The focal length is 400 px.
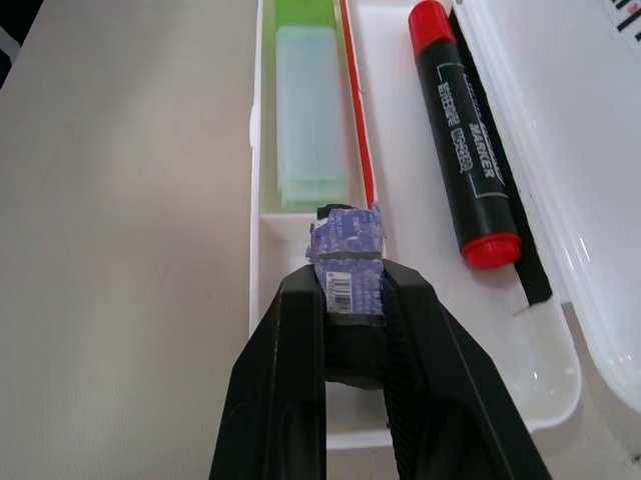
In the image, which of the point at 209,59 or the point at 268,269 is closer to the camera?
the point at 268,269

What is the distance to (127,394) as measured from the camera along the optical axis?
0.12m

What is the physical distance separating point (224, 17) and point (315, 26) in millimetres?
62

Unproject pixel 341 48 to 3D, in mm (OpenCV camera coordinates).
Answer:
(11, -79, 162)

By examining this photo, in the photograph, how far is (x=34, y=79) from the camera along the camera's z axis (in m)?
0.17

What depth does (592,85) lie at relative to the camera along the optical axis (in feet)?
0.38

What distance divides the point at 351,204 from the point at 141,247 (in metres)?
0.07

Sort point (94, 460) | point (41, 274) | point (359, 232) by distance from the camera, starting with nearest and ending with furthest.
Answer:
point (359, 232) < point (94, 460) < point (41, 274)

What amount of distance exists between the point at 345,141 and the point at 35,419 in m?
0.13

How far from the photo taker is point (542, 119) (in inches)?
5.16

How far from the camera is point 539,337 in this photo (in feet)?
0.39

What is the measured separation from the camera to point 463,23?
6.49 inches

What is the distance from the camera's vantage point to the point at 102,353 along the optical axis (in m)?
0.12

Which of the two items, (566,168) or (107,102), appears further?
(107,102)

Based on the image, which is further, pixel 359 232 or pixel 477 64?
pixel 477 64

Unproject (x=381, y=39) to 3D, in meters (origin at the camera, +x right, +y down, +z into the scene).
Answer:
(0.030, -0.092, 0.180)

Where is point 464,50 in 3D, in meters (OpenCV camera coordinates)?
(0.060, -0.076, 0.157)

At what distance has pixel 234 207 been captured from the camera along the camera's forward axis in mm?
147

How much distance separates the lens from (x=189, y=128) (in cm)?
16.4

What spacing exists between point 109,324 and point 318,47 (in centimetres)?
12.9

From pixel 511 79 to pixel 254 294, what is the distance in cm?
12.1

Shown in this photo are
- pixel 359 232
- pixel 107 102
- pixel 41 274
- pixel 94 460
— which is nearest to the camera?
pixel 359 232

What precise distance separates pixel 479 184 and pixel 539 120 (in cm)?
3.3
